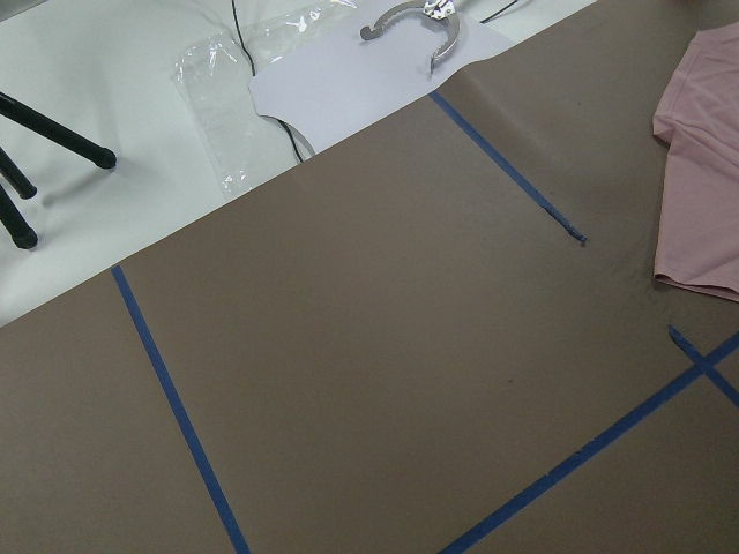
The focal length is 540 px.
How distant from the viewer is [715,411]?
1.439ft

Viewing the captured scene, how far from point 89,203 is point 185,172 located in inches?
5.36

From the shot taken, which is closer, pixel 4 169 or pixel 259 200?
pixel 259 200

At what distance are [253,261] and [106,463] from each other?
22.4cm

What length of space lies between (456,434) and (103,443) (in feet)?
1.014

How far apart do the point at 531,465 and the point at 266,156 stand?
0.520 meters

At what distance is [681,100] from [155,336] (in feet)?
1.991

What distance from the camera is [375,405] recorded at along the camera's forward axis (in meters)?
0.467

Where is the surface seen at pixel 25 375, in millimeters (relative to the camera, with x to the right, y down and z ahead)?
(-327, 91, 509)

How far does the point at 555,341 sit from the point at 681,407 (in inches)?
4.39

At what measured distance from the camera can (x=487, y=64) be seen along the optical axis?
25.16 inches

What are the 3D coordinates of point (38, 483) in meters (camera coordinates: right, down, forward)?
(-0.286, 0.176, 0.462)

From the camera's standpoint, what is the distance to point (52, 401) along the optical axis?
0.495m

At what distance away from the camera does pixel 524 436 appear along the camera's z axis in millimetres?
444

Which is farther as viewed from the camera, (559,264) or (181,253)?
(181,253)

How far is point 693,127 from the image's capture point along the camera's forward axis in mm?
568

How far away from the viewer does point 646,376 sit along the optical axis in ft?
1.497

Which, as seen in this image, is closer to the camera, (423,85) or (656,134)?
(656,134)

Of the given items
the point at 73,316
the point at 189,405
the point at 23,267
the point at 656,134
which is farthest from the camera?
the point at 23,267

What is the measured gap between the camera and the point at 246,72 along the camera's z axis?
2.685 ft

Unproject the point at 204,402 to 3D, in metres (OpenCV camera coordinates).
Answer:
(-0.148, 0.110, 0.482)

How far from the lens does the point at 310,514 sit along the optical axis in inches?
17.02

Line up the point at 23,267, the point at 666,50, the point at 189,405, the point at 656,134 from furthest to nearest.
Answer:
the point at 23,267 → the point at 666,50 → the point at 656,134 → the point at 189,405
